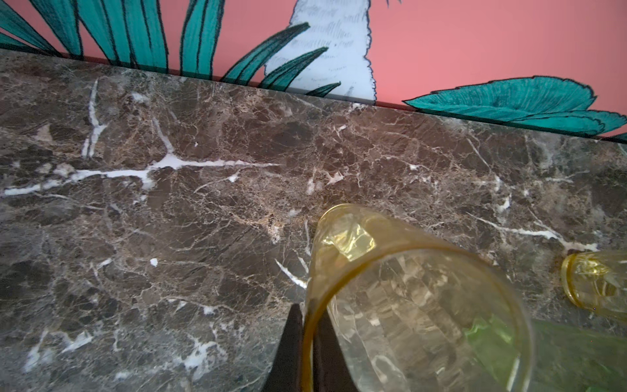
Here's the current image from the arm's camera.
Q1. Pixel <508, 281> closer than pixel <112, 278>? Answer yes or no.
A1. no

Q2. In this picture, how far from the camera is the back wall at <475, 41>, in inches?
A2. 7.8 inches

Q3. Tell me the distance from the viewpoint to pixel <140, 127>. Use inches.
A3. 8.2 inches

Q4. What's the as-the-crow-flies distance from pixel <112, 278> to the back wall at <475, 41>, in inches?
A4. 14.6 inches

Q5. How far is pixel <123, 361> from where the picture was taken, in inches?
A5. 6.9 inches

Q6. How far does pixel <461, 54> sit from pixel <123, 361>, in inches?
A6. 15.3 inches

